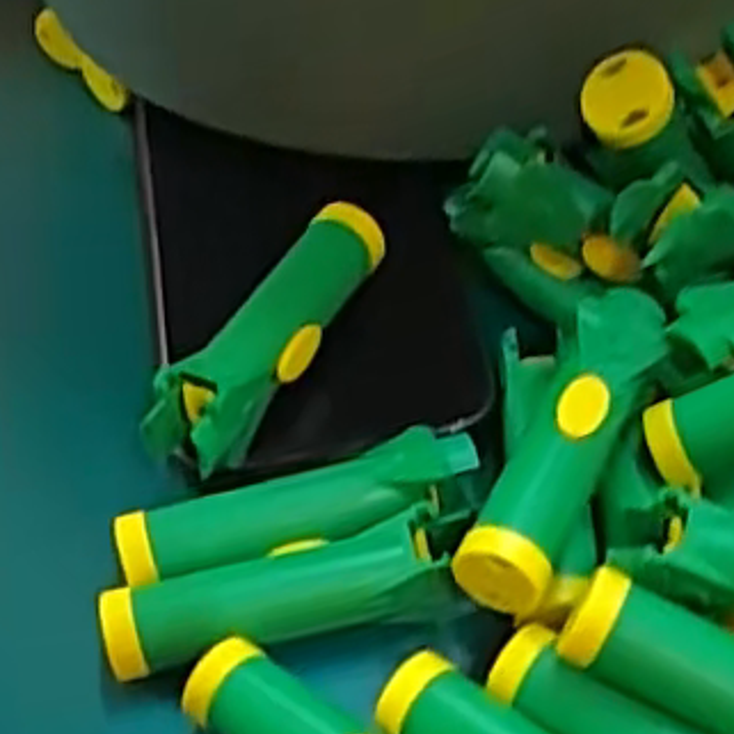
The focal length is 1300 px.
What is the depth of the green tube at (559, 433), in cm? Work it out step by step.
Endpoints: (643, 293), (485, 608)
Actual span ≈ 7.6 cm
Span in the image = √((643 − 485)² + (608 − 293)²) = 352 px
Distance = focal length × actual span / span in the image = 1300 × 7.6 / 352 = 28.1 cm
